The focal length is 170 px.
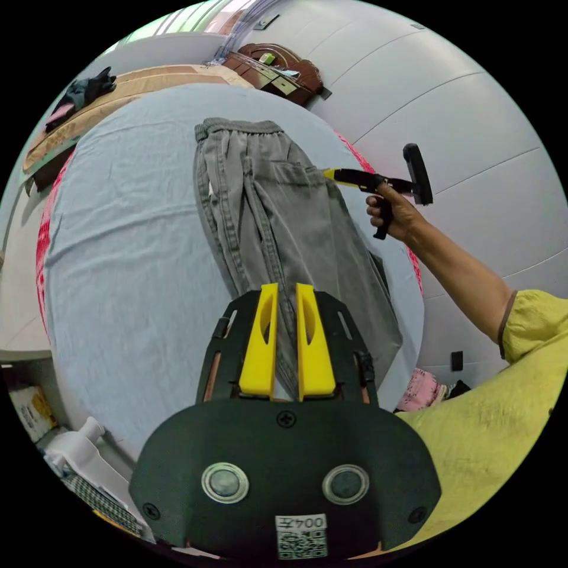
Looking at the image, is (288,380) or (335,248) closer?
(288,380)

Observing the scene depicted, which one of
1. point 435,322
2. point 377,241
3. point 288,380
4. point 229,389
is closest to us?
point 229,389

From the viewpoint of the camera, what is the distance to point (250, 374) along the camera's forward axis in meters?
0.065

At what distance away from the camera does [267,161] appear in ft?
0.792

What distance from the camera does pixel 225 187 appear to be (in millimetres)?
194

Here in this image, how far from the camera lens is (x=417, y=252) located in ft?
0.831

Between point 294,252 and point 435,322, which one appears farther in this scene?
point 435,322

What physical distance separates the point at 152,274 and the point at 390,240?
0.661 m

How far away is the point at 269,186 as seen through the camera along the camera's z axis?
0.249 meters

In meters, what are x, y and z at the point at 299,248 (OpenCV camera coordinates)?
(0.019, -0.066, 0.263)

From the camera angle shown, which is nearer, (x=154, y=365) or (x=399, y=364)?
(x=154, y=365)

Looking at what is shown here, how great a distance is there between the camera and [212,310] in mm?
196

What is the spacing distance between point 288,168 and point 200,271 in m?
0.245

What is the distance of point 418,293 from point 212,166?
84.2 cm

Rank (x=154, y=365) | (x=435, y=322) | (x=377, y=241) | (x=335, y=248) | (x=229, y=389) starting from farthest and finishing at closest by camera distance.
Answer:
(x=435, y=322)
(x=377, y=241)
(x=335, y=248)
(x=154, y=365)
(x=229, y=389)

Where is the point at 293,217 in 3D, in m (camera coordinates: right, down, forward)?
(0.009, -0.125, 0.271)

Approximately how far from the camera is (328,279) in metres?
0.286

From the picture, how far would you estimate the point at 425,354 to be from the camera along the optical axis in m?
0.993

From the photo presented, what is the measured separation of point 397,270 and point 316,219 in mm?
383

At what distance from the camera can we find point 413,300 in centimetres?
55.4

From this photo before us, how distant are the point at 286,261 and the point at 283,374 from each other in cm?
15.7

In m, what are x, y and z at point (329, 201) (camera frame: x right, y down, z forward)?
(0.091, -0.190, 0.323)

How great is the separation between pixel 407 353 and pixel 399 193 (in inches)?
19.89
